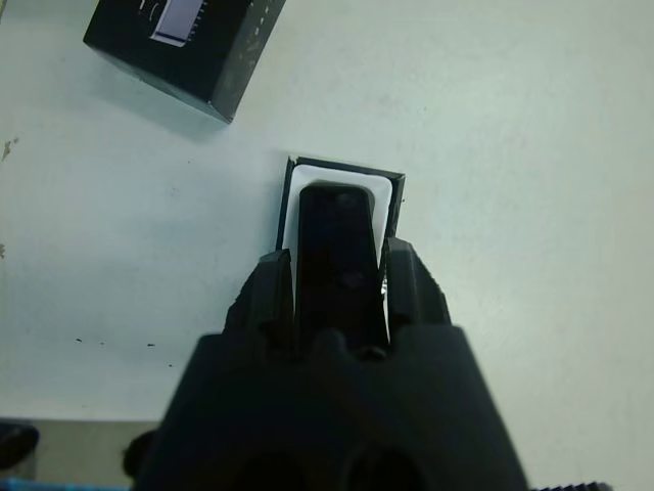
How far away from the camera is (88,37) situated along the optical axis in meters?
0.11

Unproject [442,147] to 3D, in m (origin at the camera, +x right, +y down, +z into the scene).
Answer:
(0.051, -0.055, 0.146)

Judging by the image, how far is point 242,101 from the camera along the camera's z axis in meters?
0.14

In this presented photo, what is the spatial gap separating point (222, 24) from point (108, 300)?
134 mm

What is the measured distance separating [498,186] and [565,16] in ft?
0.28

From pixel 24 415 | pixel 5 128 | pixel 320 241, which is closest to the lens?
pixel 320 241

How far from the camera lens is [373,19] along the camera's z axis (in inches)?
5.39

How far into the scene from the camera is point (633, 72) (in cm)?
14.3

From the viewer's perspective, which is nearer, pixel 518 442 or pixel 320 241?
pixel 320 241

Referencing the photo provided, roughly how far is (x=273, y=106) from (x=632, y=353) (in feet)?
0.76

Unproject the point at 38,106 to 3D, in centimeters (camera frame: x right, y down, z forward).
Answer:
(-14.0, -7.3, 13.7)

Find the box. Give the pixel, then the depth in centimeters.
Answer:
[294, 188], 12.3 centimeters

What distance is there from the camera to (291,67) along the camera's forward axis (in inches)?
5.45

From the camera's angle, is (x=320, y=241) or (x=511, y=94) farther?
(x=511, y=94)

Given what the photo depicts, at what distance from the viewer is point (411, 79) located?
0.14 metres

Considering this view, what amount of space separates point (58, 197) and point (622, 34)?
0.29 m

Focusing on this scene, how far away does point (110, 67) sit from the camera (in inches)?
5.33

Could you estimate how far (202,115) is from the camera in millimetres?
140
